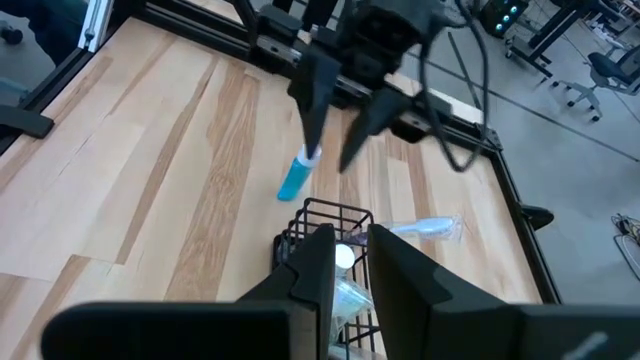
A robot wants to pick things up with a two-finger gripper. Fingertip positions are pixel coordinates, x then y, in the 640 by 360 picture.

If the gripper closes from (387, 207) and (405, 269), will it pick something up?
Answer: No

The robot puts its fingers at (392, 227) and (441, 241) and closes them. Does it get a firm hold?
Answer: Yes

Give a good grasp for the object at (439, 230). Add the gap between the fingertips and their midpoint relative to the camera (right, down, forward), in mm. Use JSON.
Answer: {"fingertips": [[413, 217], [421, 254]], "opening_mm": 38, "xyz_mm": [90, 50, 299]}

